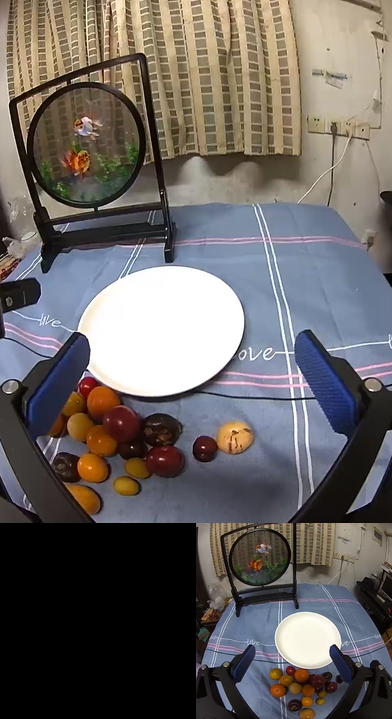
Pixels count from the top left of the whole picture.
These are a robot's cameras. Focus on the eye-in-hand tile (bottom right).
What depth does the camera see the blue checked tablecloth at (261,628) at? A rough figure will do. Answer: About 0.39m
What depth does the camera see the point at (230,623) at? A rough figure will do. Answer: About 0.40m
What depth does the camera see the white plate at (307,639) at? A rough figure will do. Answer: About 0.35m
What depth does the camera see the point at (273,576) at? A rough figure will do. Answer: About 0.41m
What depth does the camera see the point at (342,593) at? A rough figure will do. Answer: About 0.57m
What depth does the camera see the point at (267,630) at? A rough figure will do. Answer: About 0.39m
